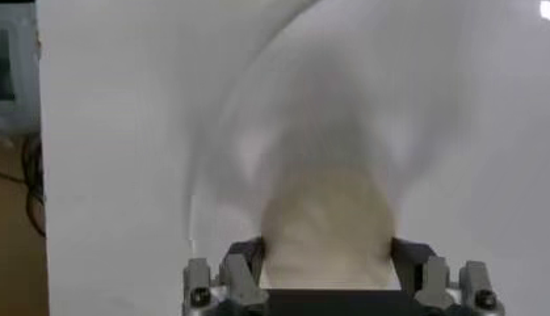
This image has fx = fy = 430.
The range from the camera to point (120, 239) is 27.2 cm.
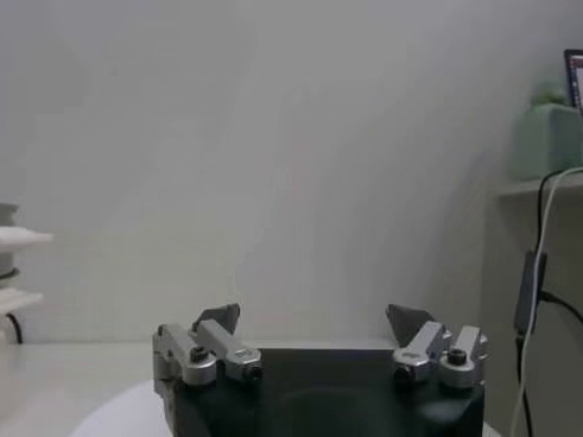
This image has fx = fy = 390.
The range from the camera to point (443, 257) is 73.8 cm.
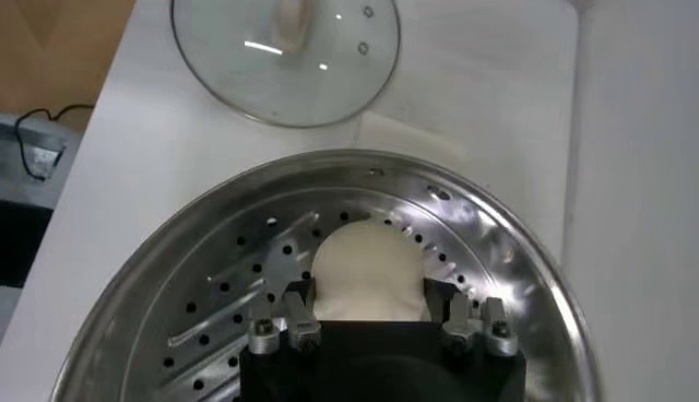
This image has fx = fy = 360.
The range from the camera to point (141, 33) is 41.1 cm.
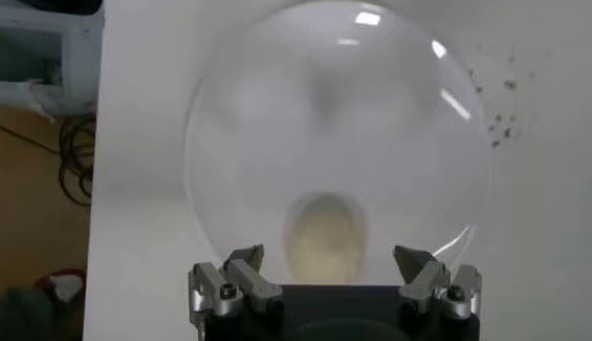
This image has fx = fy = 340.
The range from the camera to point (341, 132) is 36.5 cm.
